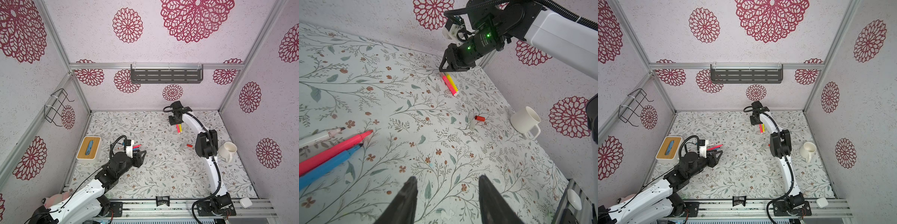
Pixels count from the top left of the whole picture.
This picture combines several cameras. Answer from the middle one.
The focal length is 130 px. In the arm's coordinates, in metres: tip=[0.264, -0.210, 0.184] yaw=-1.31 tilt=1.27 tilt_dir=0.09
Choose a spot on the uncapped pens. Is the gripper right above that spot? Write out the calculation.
Uncapped pens: at (329, 155)
Going straight down, the gripper lands at: (396, 214)
Offset right in the picture ≈ -0.125 m
Offset up in the picture ≈ 0.064 m
Picture right, in the arm's axes = (cos(yaw), sin(yaw)) = (cos(-1.31), sin(-1.31)) = (0.258, -0.966)
Picture up, in the arm's axes = (-sin(yaw), cos(yaw)) = (0.966, 0.258)
Move = offset right * picture right + offset up * picture up = -0.125 * (0.258, -0.966) + 0.064 * (0.966, 0.258) = (0.030, 0.137) m
Target = tip + move = (0.264, -0.210) + (0.030, 0.137) = (0.294, -0.073) m
Distance to move = sqrt(0.030^2 + 0.137^2) = 0.140 m
Lined up (within 0.02 m)? 0.140 >= 0.02, so no
